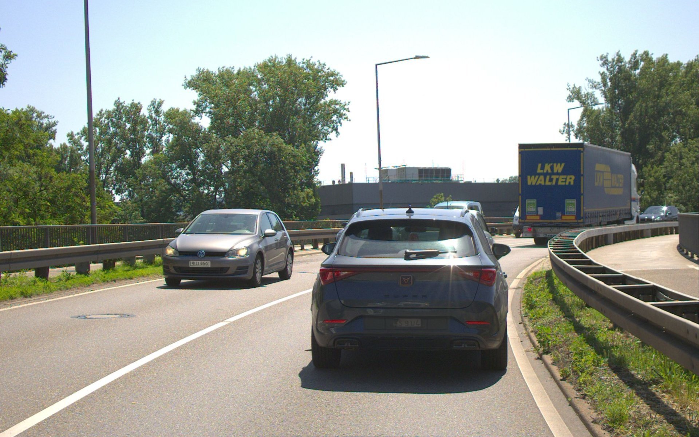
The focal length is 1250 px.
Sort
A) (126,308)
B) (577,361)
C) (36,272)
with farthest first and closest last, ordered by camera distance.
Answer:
(36,272), (126,308), (577,361)

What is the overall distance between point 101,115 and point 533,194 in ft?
69.8

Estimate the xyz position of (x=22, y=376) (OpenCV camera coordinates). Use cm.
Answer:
(-283, 141, 1089)

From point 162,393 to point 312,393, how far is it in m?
1.18

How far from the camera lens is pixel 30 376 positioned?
10931mm

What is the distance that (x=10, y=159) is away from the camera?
3268 centimetres

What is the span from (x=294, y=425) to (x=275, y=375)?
2513mm

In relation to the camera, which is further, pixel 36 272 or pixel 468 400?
pixel 36 272

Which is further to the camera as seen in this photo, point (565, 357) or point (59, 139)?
point (59, 139)

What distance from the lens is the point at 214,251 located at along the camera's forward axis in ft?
75.3

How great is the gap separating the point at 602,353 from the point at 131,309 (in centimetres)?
872

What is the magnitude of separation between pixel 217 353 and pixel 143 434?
4496 mm

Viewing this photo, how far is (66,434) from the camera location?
814 cm

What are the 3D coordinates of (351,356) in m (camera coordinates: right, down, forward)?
(0.04, 1.16, 10.26)

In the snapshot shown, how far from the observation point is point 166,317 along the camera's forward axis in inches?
649

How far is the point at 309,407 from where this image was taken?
922cm

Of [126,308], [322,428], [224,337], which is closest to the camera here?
[322,428]

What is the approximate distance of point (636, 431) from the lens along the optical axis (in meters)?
7.54

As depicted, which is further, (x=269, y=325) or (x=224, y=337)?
(x=269, y=325)

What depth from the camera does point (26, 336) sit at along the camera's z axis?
1410cm

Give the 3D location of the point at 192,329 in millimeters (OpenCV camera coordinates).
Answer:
(-1863, 1375, 15020)

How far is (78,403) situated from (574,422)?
3.65 metres

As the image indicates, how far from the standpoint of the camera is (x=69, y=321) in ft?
52.2
